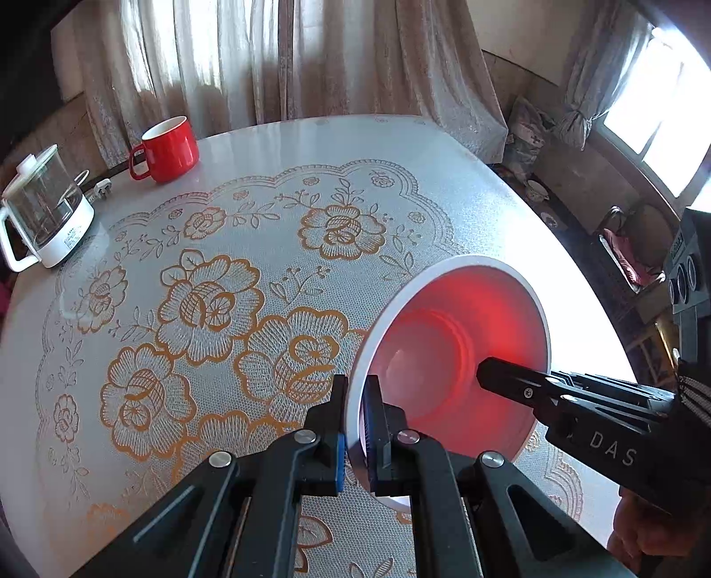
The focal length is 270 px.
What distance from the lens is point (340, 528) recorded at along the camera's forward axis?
0.149 m

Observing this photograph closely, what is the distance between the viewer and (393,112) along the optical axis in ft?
3.873

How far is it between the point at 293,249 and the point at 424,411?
0.648 feet

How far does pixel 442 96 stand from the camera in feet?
3.537

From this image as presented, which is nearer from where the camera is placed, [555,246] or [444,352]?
[444,352]

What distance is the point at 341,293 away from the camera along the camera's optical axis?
9.65 inches

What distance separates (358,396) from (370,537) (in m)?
0.148

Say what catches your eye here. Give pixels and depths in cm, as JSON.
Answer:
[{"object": "tablecloth", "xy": [222, 289], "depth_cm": 23.7}]

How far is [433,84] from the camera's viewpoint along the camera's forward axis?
1008mm

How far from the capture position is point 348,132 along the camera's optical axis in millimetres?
417

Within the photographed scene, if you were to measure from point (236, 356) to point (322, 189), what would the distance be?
0.229 metres

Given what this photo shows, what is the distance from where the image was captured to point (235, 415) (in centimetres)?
18.4

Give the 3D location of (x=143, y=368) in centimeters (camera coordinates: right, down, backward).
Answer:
(-19.0, 5.2, -19.0)

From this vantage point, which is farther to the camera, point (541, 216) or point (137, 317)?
point (541, 216)

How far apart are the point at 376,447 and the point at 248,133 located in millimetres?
534

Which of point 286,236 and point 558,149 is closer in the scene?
point 286,236

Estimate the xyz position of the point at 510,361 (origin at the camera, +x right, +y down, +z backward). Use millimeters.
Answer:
(87, 28, -132)

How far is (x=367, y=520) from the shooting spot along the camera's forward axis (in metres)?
0.153
